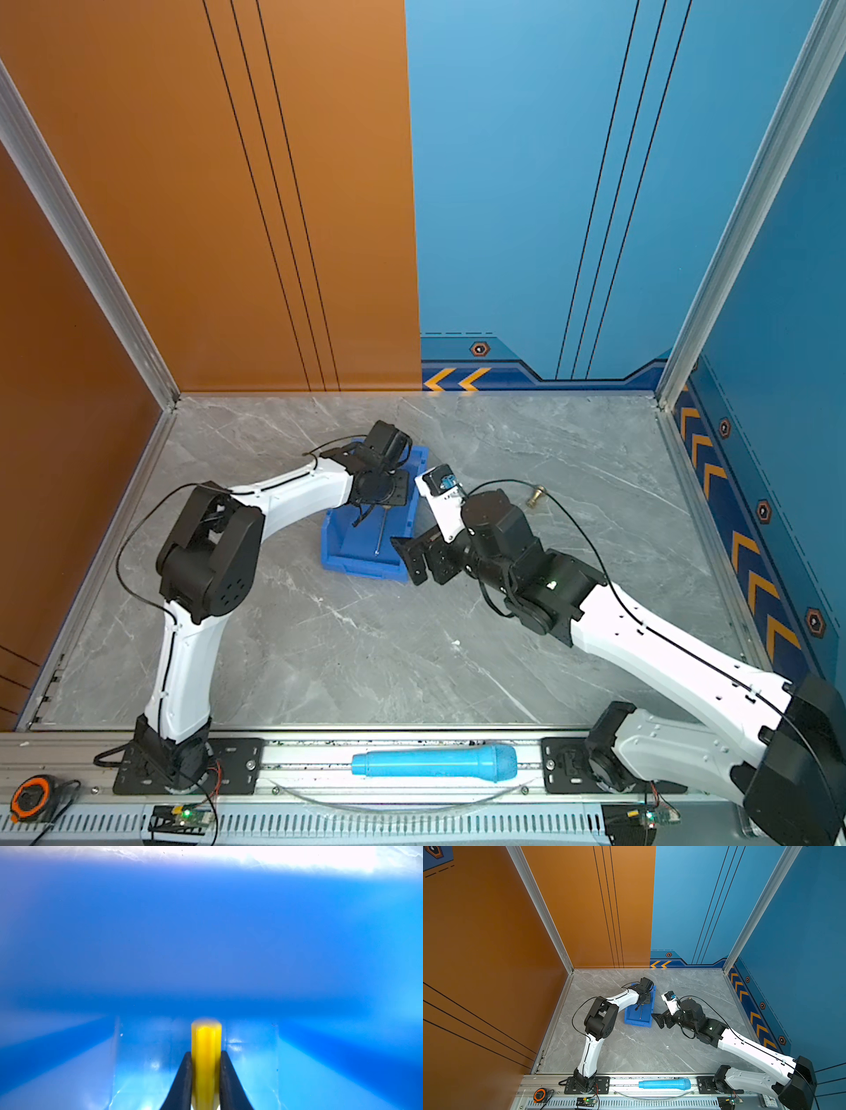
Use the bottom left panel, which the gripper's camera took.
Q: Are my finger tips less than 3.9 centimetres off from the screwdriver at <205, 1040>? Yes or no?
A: yes
